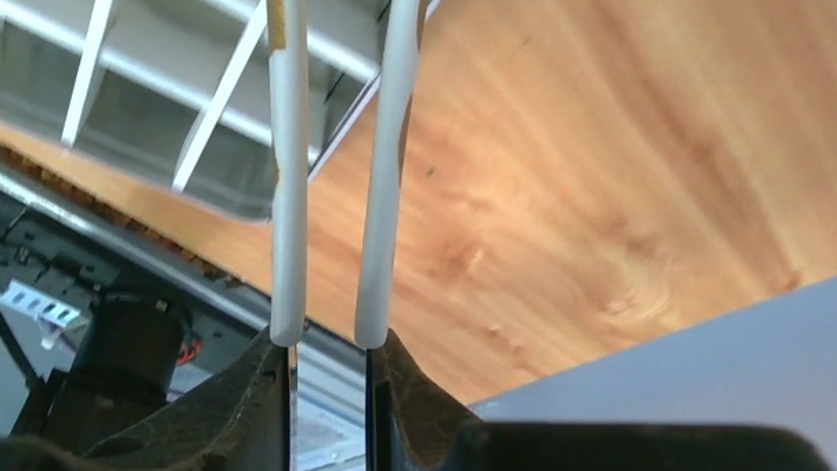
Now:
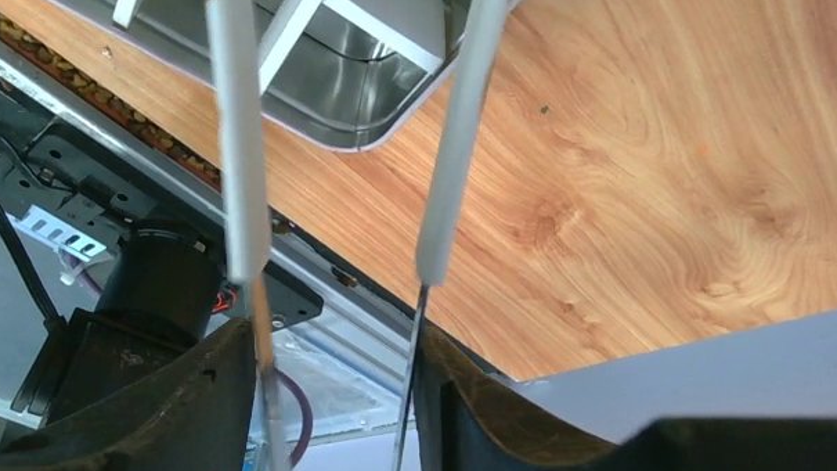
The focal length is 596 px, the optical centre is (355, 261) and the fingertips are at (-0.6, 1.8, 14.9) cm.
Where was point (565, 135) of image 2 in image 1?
[452, 191]
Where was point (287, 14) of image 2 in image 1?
[195, 124]
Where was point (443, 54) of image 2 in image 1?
[319, 146]
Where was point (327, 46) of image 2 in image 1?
[244, 136]
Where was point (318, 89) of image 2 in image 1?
[237, 169]
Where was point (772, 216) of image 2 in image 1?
[638, 243]
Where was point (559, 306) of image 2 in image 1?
[485, 333]
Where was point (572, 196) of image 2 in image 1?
[471, 239]
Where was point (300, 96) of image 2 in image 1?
[226, 177]
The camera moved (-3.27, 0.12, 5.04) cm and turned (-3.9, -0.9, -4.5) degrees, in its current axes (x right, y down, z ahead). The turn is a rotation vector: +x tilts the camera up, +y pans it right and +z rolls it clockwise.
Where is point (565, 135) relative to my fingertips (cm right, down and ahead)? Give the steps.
Match in image 1: (452, 191)
Lens distortion: small
With the camera's turn undone = (452, 191) rotated by (3.9, 0.9, 4.5) degrees = (470, 158)
Disparity in x = 470 - 565 = -95 px
Pixels from centre = 470 - 355 = 115 px
Depth = (focal length · move right - pixels from centre · move ahead) / disparity = (596 · (-3.27) - 115 · 5.04) / (-95) = (-1948.92 - 579.6) / (-95) = -2528.52 / (-95) = 26.6 cm
Right of the camera = (x - centre x) · depth / focal length = (565 - 355) · 26.6 / 596 = 9.4 cm
Down from the camera = (y - centre y) · depth / focal length = (135 - 261) · 26.6 / 596 = -5.6 cm
Offset = (right, down, depth) - fingertips = (9.4, -5.6, 26.6) - (-0.6, 1.8, 14.9) = (10.0, -7.4, 11.7) cm
Between the fingers? no
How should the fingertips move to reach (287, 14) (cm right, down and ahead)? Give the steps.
Match in image 1: (195, 124)
Lens distortion: small
With the camera's turn undone = (195, 124) rotated by (3.9, 0.9, 4.5) degrees = (215, 69)
Disparity in x = 215 - 287 = -72 px
Pixels from centre = 215 - 355 = -140 px
Depth = (focal length · move right - pixels from centre · move ahead) / disparity = (596 · (-3.27) - (-140) · 5.04) / (-72) = (-1948.92 - (-705.6)) / (-72) = -1243.32 / (-72) = 17.3 cm
Right of the camera = (x - centre x) · depth / focal length = (287 - 355) · 17.3 / 596 = -2.0 cm
Down from the camera = (y - centre y) · depth / focal length = (14 - 261) · 17.3 / 596 = -7.2 cm
Offset = (right, down, depth) - fingertips = (-2.0, -7.2, 17.3) - (-0.6, 1.8, 14.9) = (-1.4, -9.0, 2.4) cm
Between the fingers? no
